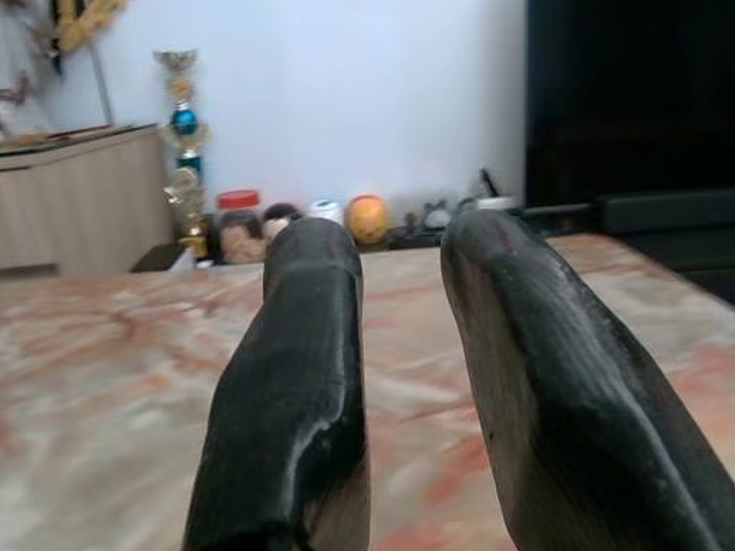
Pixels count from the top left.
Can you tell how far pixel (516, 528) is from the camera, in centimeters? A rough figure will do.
Somewhere near 9 centimeters.
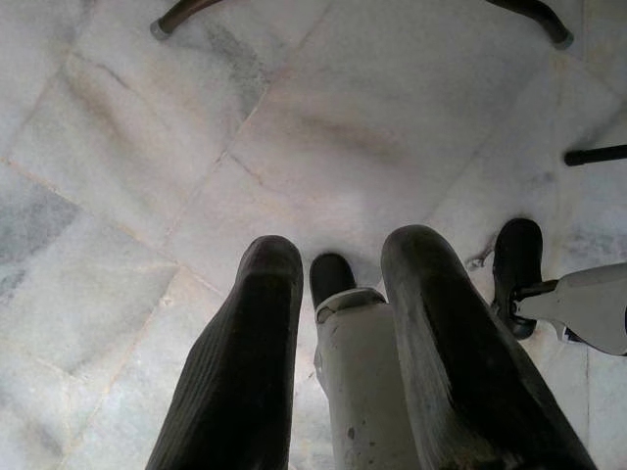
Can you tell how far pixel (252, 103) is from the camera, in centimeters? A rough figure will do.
Somewhere near 62 centimeters.
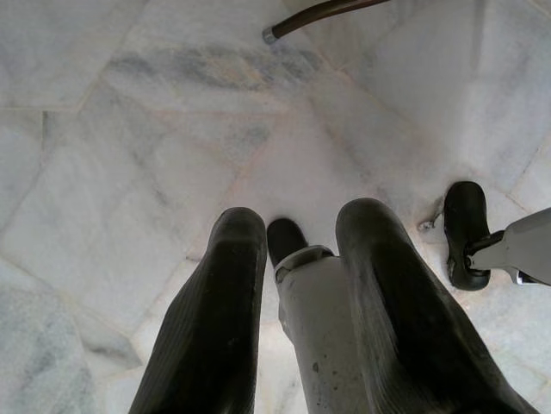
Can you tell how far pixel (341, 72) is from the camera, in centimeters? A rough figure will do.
Somewhere near 62 centimeters.
